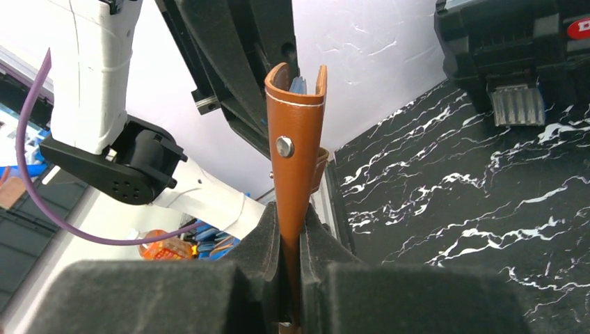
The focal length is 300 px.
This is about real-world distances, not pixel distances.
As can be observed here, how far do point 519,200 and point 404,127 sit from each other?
282 millimetres

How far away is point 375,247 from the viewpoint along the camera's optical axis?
0.291 ft

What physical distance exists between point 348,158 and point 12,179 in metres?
2.310

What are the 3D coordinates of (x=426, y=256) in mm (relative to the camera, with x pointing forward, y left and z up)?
(458, -199, -132)

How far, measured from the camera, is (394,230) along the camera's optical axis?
52.2 centimetres

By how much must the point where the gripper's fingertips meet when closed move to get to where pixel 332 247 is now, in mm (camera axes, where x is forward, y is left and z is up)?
(-62, -13, -3)

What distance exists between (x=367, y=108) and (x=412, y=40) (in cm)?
16.8

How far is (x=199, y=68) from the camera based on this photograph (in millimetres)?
190

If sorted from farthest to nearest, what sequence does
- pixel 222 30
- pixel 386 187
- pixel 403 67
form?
pixel 403 67
pixel 386 187
pixel 222 30

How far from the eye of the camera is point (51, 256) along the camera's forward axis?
188.4 cm

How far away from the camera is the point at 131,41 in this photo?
275 millimetres

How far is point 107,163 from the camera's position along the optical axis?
335mm

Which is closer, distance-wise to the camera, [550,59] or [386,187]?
[550,59]

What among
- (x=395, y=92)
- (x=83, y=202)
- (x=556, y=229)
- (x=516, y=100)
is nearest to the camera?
(x=556, y=229)

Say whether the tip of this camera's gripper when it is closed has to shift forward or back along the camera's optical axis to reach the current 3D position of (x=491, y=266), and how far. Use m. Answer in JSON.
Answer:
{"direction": "back", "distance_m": 0.116}

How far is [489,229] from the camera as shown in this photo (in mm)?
421

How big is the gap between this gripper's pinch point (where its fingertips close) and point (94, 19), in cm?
21.9

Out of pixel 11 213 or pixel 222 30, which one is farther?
pixel 11 213

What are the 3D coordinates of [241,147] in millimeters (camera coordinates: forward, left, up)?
(759, 135, 56)

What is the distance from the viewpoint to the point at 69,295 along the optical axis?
31mm

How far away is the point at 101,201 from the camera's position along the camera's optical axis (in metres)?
2.240

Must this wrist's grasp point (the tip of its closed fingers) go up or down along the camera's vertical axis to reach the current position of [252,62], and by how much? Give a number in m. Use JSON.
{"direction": "up", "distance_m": 0.077}

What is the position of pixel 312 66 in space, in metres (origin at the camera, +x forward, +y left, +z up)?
(0.633, -0.035, 0.218)

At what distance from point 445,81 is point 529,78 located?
0.818 ft

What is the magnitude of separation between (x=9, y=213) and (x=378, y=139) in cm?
227.7

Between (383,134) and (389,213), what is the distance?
0.212m

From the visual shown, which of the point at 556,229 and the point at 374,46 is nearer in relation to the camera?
the point at 556,229
